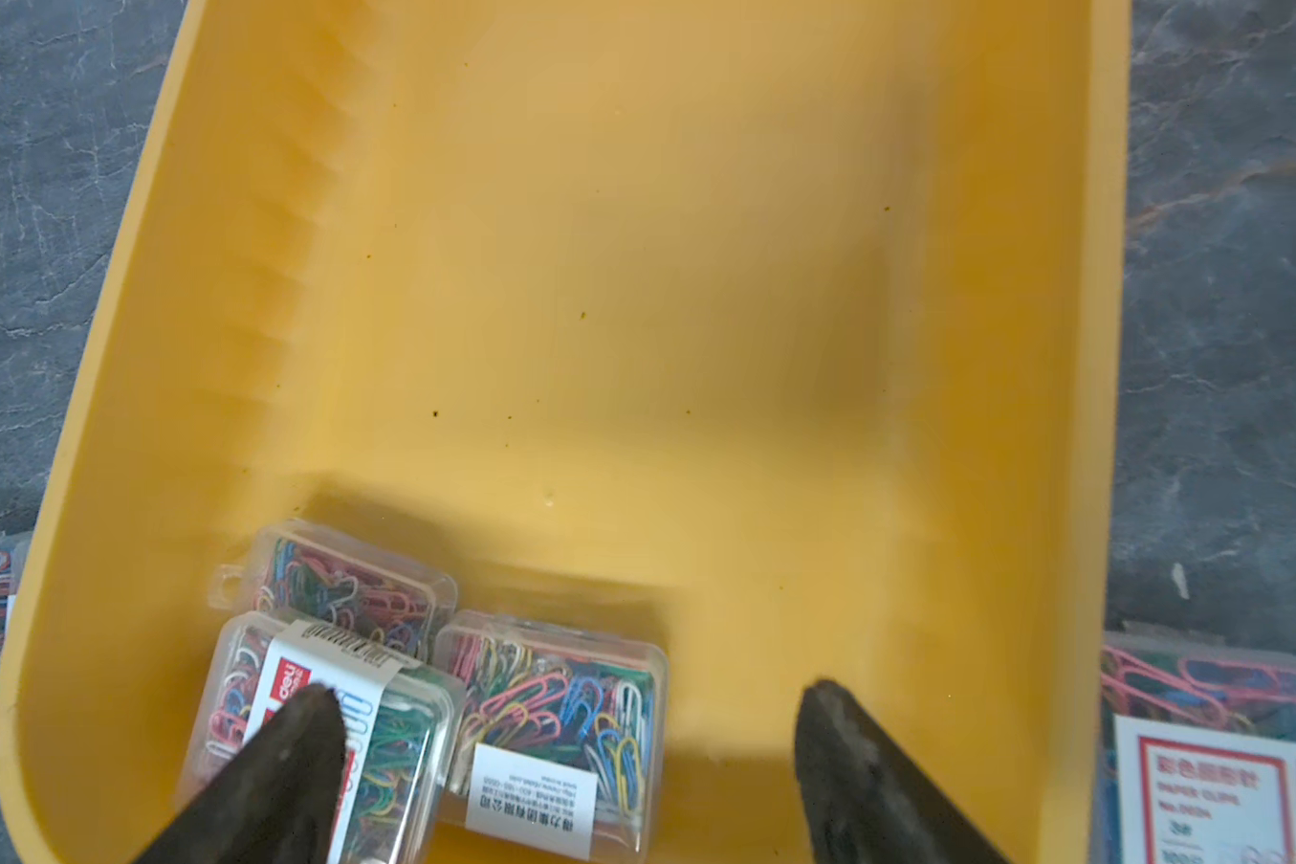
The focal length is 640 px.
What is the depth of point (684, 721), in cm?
19.5
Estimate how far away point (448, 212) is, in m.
0.242
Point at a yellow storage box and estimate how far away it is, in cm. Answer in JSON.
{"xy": [664, 223], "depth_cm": 22.4}
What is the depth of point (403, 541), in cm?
22.3
